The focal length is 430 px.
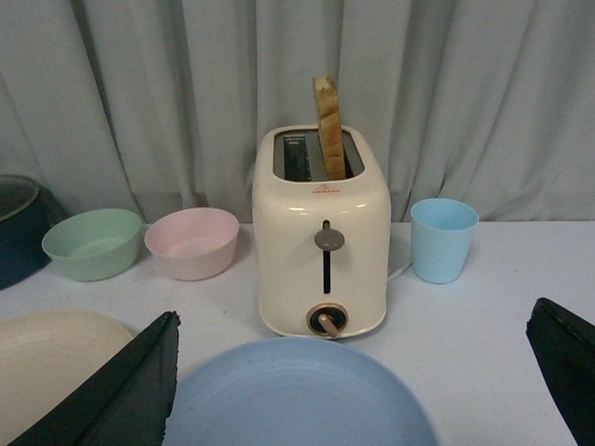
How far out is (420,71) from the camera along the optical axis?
1.630 ft

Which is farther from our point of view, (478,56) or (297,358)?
(478,56)

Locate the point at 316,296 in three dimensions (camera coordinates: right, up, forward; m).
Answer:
(0.018, -0.067, 0.392)

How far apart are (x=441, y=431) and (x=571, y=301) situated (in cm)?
24.5

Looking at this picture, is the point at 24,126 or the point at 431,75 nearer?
the point at 431,75

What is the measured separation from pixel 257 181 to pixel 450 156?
10.99 inches

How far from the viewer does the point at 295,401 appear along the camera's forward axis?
370 millimetres

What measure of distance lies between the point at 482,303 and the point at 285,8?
391mm

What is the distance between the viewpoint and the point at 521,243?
22.68 inches

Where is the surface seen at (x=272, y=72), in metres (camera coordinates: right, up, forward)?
(-0.028, 0.173, 0.489)

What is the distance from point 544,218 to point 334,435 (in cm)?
46.5

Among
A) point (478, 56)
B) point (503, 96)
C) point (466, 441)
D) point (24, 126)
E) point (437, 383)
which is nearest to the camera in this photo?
point (466, 441)

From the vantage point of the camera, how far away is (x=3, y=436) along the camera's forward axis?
35.3 centimetres

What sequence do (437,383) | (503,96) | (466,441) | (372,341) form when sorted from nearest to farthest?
1. (466,441)
2. (437,383)
3. (372,341)
4. (503,96)

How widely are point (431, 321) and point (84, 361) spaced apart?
352mm

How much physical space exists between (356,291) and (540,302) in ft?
0.987

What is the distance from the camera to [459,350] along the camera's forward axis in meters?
0.423

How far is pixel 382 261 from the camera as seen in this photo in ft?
1.292

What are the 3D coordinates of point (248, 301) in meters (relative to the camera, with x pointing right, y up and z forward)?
(-0.057, -0.090, 0.493)

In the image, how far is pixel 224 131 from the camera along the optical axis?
53.1 cm

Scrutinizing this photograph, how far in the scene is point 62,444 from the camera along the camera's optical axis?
0.206 ft

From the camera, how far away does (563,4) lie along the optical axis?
1.471 feet

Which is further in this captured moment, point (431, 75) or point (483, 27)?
point (431, 75)
